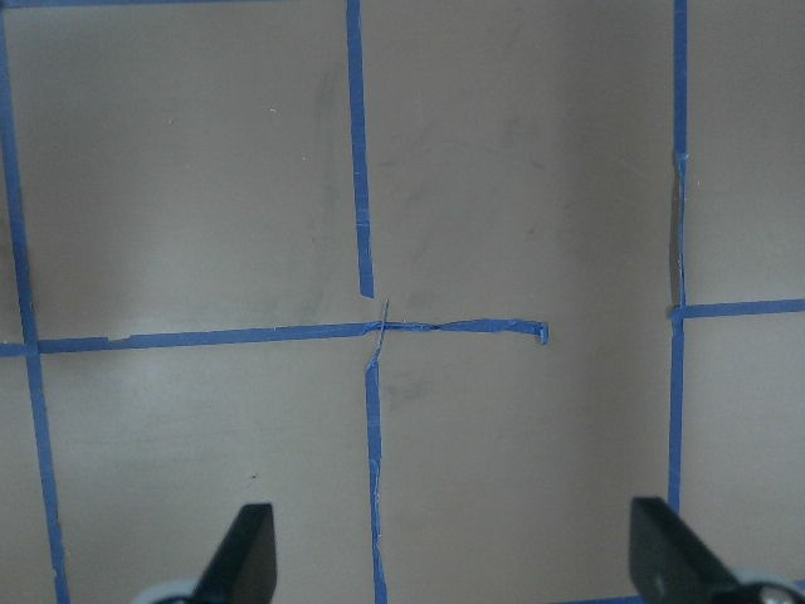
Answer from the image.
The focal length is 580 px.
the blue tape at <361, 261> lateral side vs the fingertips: Left.
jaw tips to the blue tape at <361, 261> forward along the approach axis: 27.7 cm.
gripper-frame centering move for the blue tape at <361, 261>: Left by 4.7 cm, up by 6.1 cm.
